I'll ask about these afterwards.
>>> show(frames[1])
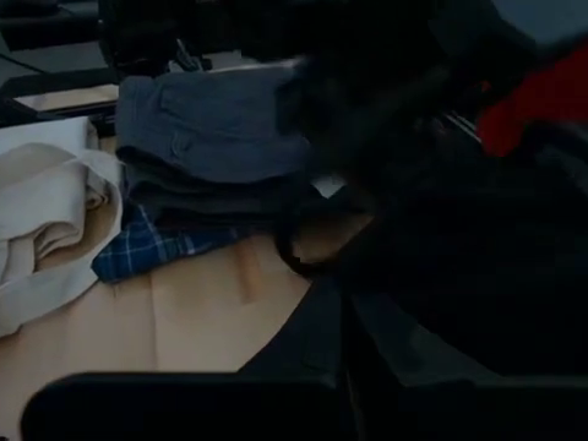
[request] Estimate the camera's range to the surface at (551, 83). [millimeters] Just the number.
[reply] 317
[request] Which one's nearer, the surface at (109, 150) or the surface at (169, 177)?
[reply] surface at (169, 177)
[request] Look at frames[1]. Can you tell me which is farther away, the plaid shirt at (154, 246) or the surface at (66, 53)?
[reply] surface at (66, 53)
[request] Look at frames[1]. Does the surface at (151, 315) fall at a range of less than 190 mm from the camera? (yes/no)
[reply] no
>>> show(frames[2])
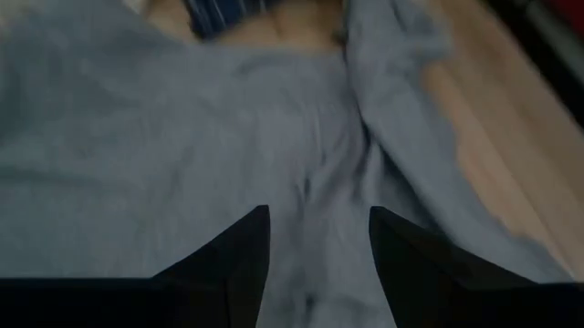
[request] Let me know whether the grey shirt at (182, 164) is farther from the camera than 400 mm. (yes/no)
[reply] no
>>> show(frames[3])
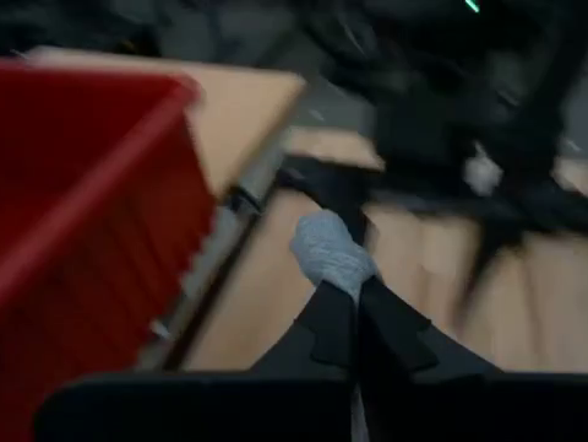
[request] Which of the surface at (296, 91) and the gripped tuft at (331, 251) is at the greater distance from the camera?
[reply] surface at (296, 91)
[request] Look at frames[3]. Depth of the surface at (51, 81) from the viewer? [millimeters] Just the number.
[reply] 495
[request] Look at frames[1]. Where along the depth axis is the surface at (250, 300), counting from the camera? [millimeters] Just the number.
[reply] 327
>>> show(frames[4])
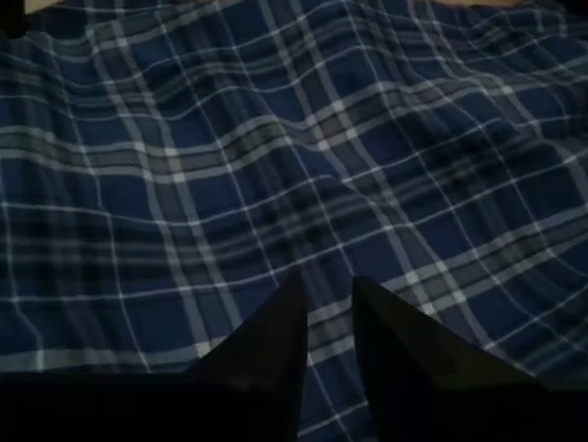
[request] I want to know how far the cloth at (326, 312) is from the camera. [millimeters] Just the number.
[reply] 197
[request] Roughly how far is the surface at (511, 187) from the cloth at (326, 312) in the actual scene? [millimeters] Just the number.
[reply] 136
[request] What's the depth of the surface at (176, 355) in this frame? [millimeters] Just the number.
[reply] 187
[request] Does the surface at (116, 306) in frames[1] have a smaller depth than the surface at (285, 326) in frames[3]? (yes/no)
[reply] yes
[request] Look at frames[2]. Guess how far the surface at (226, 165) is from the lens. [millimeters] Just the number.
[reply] 261
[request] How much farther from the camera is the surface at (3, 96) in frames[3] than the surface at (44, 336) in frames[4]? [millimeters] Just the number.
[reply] 351
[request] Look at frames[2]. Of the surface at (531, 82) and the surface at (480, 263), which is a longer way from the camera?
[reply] surface at (531, 82)
